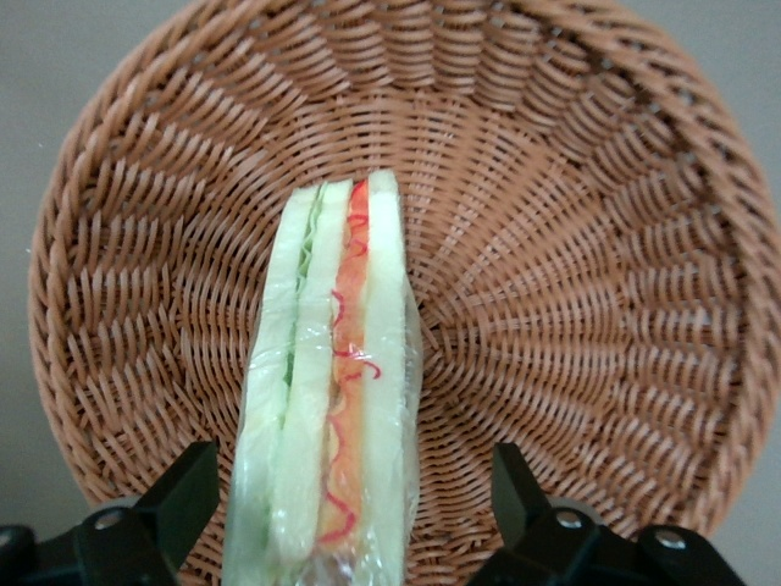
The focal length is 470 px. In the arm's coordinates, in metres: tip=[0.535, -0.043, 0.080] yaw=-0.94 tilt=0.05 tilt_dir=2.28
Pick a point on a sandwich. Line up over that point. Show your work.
Sandwich: at (330, 391)
Spot straight below the gripper: (358, 450)
Gap right in the image ≈ -0.005 m
Gap up in the image ≈ 0.029 m
Image right, in the arm's axes = (cos(yaw), sin(yaw)) = (cos(-0.94), sin(-0.94)) = (0.590, -0.808)
Image up, in the arm's axes = (-sin(yaw), cos(yaw)) = (0.808, 0.590)
Move = gap right * image right + gap up * image up = -0.005 * (0.590, -0.808) + 0.029 * (0.808, 0.590) = (0.020, 0.021) m
New position = tip + move = (0.535, -0.043) + (0.020, 0.021) = (0.555, -0.022) m
Length of the move = sqrt(0.020^2 + 0.021^2) = 0.029 m
Lined up before moving (within 0.02 m)? 0.029 >= 0.02, so no
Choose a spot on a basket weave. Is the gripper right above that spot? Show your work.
Basket weave: at (574, 305)
Spot straight below the gripper: (358, 450)
Gap right in the image ≈ 0.091 m
Gap up in the image ≈ 0.040 m
Image right, in the arm's axes = (cos(yaw), sin(yaw)) = (cos(-0.94), sin(-0.94)) = (0.590, -0.808)
Image up, in the arm's axes = (-sin(yaw), cos(yaw)) = (0.808, 0.590)
Move = gap right * image right + gap up * image up = 0.091 * (0.590, -0.808) + 0.040 * (0.808, 0.590) = (0.086, -0.050) m
New position = tip + move = (0.535, -0.043) + (0.086, -0.050) = (0.621, -0.093) m
Length of the move = sqrt(0.086^2 + (-0.050)^2) = 0.099 m
Lined up (within 0.02 m)? 0.099 >= 0.02, so no
